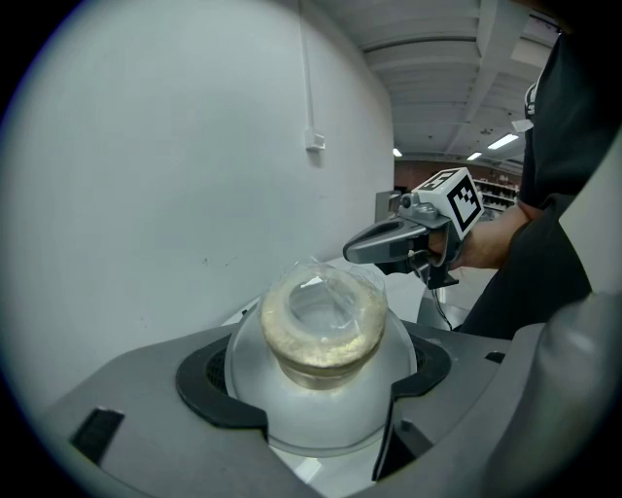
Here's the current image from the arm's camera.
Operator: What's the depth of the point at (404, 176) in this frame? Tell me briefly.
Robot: The z-distance from the camera to the point at (404, 176) is 470.8 cm.
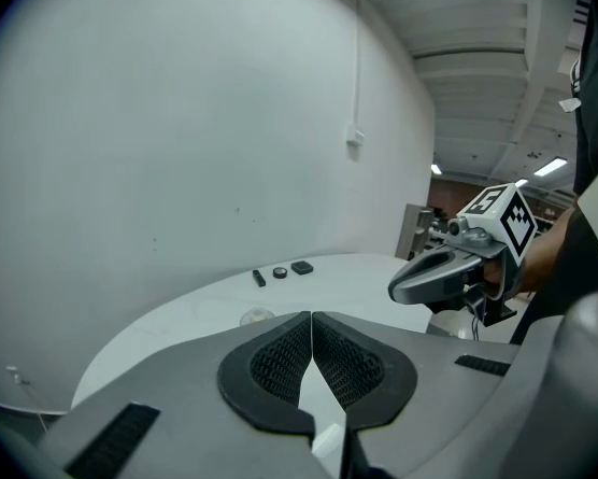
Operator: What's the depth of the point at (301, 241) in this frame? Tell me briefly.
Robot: The z-distance from the camera to the point at (301, 241) is 68.6 cm.
